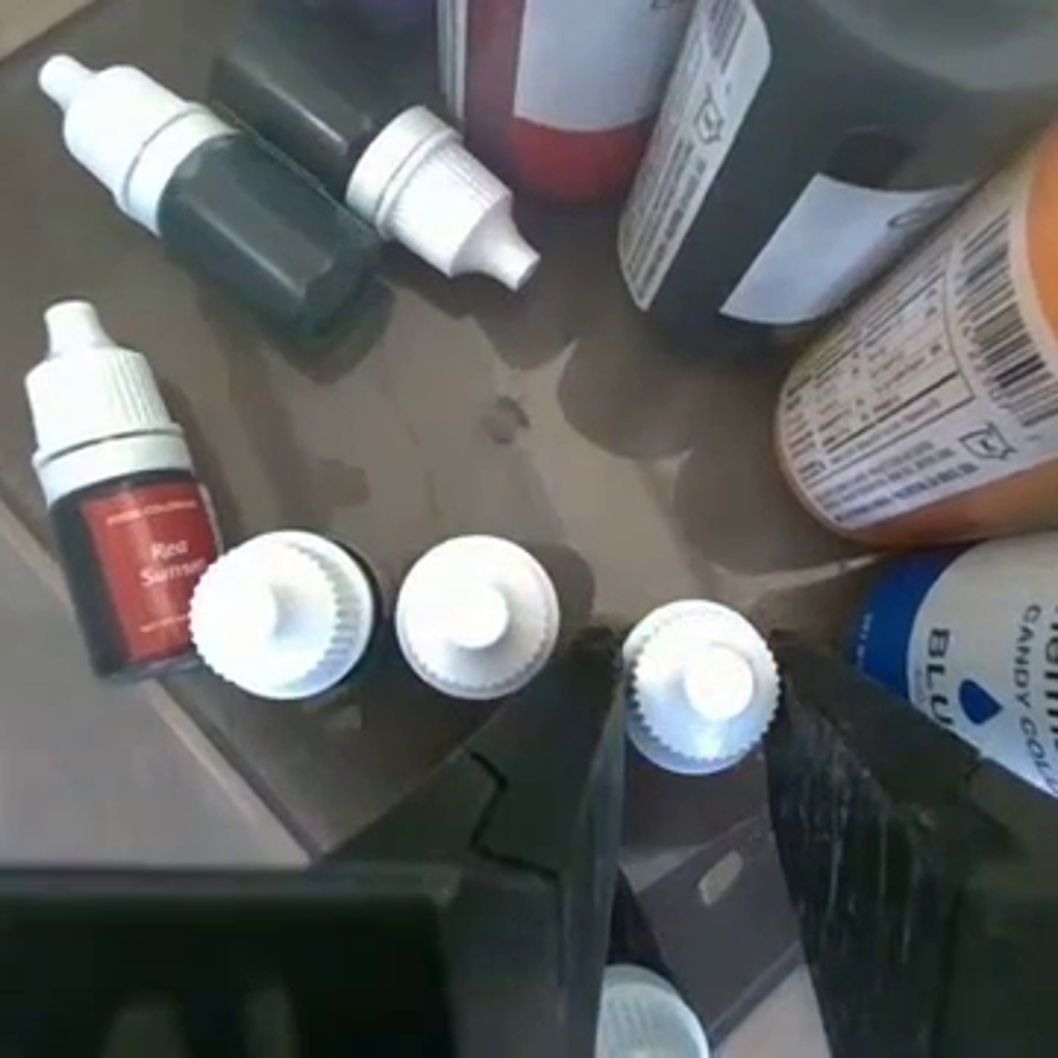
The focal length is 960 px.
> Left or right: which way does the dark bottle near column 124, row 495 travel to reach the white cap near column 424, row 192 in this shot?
right
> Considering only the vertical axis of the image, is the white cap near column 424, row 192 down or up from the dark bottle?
up
